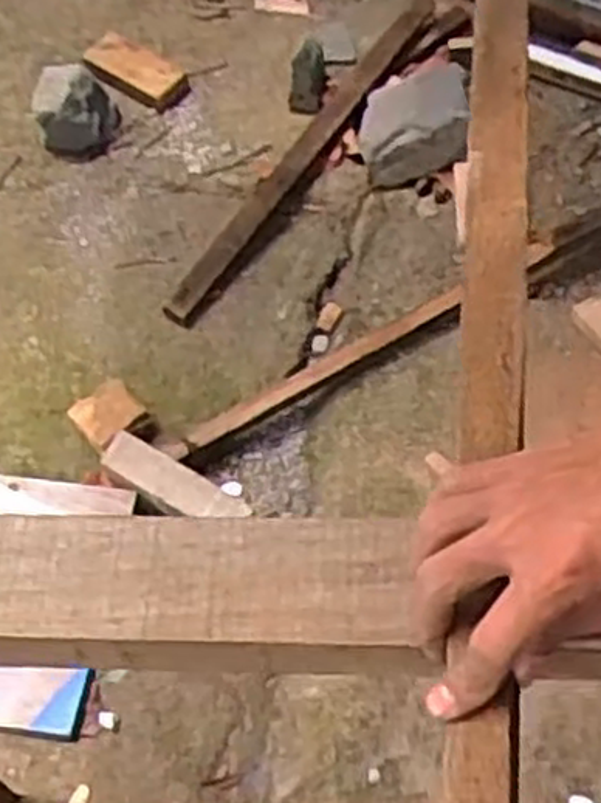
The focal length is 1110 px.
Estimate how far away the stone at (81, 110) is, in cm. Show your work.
Edges: (75, 62), (75, 157)
Physical size ≈ 11.1 cm
Size in the image = 157 - 62 = 95 px
Distance = focal length * physical size / size in the image = 1110 * 11.1 / 95 = 129.7 cm
